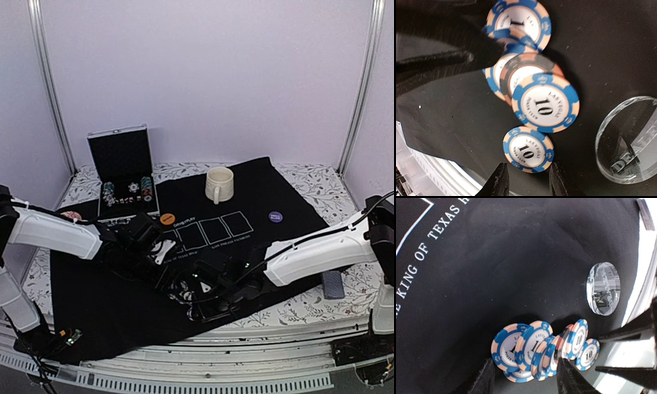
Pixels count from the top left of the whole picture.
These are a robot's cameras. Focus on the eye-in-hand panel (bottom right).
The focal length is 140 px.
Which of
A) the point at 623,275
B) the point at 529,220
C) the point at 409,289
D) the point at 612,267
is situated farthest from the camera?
the point at 623,275

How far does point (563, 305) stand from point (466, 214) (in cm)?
10.5

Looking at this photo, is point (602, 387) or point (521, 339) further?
point (602, 387)

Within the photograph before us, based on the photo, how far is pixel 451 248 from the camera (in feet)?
0.254

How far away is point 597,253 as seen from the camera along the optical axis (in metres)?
0.136

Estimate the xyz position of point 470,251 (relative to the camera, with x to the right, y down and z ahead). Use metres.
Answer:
(-0.036, -0.028, 0.083)

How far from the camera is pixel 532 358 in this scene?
0.301 feet

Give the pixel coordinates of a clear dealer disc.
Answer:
(603,289)

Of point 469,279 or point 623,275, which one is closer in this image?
point 469,279

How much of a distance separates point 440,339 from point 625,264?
23.9 centimetres

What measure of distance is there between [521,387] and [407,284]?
0.393ft

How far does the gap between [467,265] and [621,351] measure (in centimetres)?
25.4

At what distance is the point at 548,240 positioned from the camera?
0.353 feet

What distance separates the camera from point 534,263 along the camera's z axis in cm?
10.4

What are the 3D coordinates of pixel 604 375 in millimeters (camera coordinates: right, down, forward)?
(123, 127, 167)

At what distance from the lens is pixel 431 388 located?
0.073 metres

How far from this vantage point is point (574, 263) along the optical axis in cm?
12.1

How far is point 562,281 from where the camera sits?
0.379ft
